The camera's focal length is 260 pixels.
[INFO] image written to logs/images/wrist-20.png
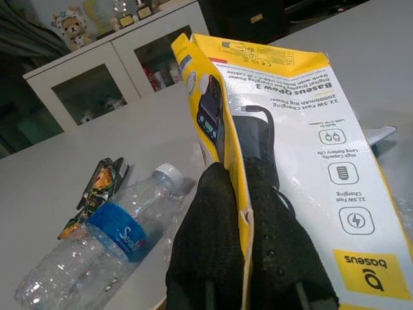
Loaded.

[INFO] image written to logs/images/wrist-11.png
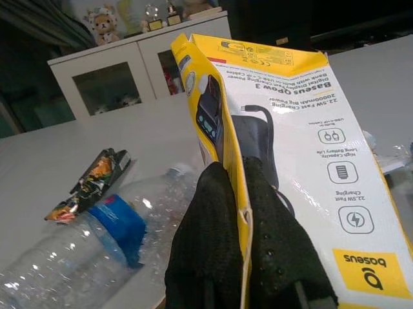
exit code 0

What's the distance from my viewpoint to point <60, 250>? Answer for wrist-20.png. 0.208 meters
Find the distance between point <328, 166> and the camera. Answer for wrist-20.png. 0.122 meters
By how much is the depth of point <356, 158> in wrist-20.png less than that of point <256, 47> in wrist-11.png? 0.068 meters
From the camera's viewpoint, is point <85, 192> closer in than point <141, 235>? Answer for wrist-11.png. nope
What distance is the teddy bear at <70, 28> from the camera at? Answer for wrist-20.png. 1.169 meters
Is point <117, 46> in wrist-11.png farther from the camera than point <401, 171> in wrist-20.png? yep
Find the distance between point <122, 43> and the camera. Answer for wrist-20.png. 1.008 meters
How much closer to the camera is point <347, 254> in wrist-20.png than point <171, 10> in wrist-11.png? 1.139 meters
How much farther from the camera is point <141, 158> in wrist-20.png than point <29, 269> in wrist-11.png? 0.214 meters
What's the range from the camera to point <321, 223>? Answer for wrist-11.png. 0.106 meters
